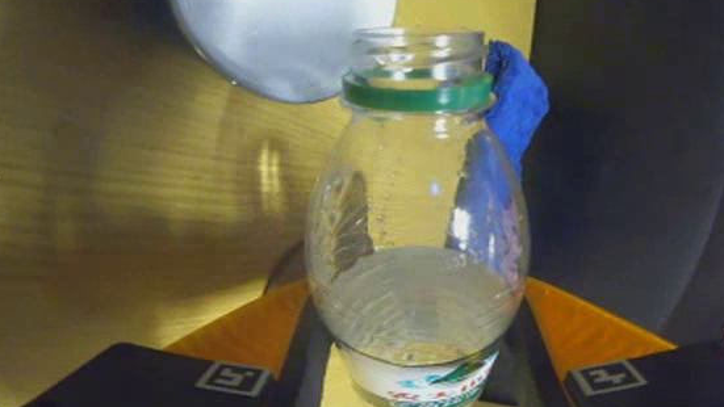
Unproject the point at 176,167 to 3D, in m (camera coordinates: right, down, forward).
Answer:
(-0.063, -0.011, 0.123)

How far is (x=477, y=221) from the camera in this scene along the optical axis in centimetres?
9.2

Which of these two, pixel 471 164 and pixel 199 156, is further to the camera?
pixel 199 156

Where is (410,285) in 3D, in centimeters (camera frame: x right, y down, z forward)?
(1.1, 2.3, 9.7)

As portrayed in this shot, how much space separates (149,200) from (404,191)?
86 mm

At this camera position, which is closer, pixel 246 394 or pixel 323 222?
pixel 246 394

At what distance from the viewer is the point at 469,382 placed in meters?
0.118

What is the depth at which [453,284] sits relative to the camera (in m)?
0.096

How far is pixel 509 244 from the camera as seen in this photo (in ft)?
0.320

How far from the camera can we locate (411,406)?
123 millimetres

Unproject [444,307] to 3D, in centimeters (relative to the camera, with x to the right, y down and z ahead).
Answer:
(2.0, 3.1, 9.8)

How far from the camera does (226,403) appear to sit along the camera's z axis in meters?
0.067

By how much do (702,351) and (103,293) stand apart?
176 mm

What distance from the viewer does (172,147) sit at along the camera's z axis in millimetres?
120

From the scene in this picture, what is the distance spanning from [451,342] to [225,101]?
0.114 metres

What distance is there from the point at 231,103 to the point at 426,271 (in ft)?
0.308

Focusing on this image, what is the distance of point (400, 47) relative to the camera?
7.8 cm

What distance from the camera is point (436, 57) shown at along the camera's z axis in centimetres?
7.8

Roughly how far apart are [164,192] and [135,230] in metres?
0.019

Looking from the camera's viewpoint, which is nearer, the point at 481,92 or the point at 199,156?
the point at 481,92

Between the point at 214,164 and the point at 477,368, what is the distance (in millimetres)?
119
